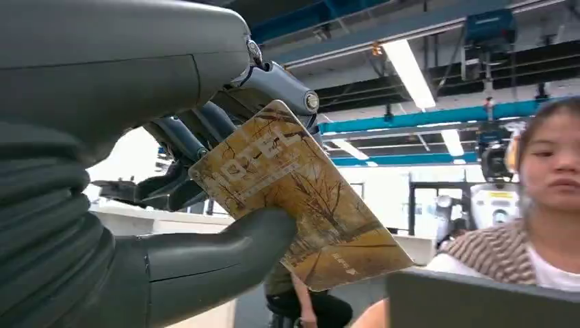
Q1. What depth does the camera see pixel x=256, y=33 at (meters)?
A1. 2.89

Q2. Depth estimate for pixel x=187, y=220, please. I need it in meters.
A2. 0.55

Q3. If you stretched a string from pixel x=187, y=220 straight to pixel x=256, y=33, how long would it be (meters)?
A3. 2.72

